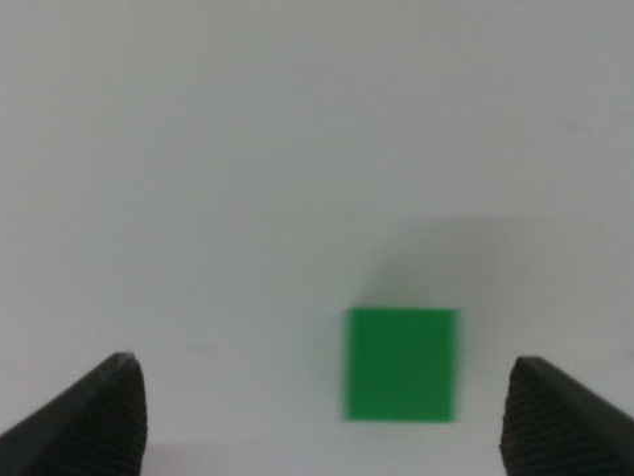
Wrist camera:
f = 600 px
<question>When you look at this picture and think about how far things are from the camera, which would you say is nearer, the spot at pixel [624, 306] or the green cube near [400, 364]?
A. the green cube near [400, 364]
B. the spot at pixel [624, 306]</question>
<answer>A.</answer>
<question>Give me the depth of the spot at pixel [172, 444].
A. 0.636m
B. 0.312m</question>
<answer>B.</answer>
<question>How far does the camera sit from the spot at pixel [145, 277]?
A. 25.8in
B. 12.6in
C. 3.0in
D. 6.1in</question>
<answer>B.</answer>
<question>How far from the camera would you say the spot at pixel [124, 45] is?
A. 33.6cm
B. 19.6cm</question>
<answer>A.</answer>
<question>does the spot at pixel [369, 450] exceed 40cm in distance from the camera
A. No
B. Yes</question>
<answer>A.</answer>
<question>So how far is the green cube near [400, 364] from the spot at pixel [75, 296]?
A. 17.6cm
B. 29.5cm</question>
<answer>A.</answer>
